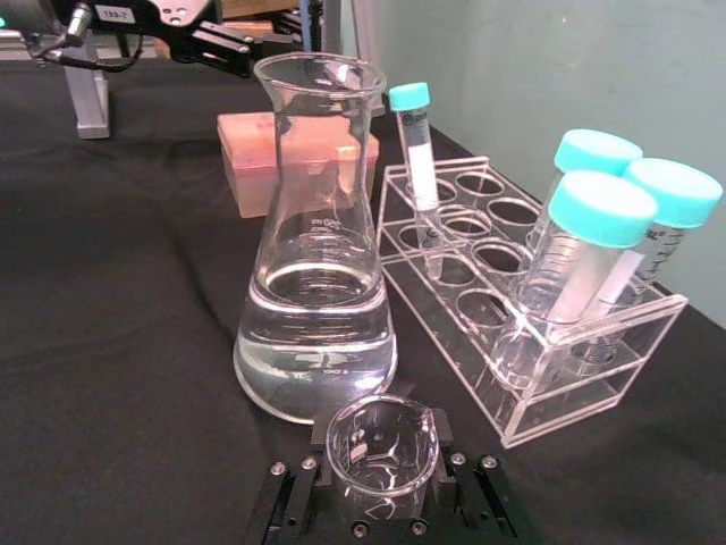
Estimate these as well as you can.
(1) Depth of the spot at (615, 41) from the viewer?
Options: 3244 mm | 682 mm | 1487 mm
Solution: 682 mm
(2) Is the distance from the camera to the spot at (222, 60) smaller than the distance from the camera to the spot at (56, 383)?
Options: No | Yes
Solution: No
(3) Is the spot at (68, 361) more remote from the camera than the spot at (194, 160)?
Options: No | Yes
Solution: No
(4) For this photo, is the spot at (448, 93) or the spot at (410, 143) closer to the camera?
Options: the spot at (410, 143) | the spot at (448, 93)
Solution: the spot at (410, 143)
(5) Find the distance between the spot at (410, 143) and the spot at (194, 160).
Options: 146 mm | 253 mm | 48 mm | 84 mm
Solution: 253 mm
